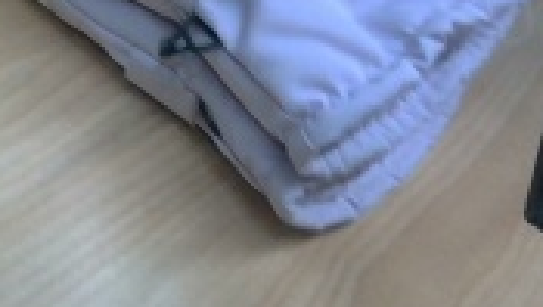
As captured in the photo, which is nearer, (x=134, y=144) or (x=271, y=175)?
(x=271, y=175)

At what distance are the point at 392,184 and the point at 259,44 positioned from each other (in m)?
0.068

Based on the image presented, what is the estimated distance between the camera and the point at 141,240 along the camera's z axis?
17.5 cm

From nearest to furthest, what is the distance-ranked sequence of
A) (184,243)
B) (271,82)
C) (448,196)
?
1. (271,82)
2. (184,243)
3. (448,196)

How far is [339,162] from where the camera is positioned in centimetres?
16.8

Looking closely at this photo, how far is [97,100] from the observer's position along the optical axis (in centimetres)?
20.6

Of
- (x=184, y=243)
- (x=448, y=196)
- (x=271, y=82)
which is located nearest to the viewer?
(x=271, y=82)

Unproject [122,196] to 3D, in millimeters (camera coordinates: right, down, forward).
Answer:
(-41, 12, 183)

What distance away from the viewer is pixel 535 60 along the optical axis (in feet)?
0.910

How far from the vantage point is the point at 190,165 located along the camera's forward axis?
0.198 meters

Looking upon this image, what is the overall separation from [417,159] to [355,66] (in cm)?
6.6

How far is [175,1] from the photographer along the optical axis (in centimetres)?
17.2

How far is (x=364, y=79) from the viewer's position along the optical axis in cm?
15.8

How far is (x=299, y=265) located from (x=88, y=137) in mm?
70

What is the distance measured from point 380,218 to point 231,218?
0.043 metres

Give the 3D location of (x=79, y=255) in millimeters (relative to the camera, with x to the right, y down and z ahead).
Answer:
(-48, 26, 167)

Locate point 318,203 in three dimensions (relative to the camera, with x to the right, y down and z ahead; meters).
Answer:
(0.011, 0.012, 0.180)

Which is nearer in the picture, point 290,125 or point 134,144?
point 290,125

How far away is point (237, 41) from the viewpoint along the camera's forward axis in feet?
0.531

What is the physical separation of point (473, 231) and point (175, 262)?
87 millimetres

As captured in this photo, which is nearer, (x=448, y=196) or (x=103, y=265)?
(x=103, y=265)

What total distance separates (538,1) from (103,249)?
0.764ft

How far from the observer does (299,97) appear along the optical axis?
155 millimetres
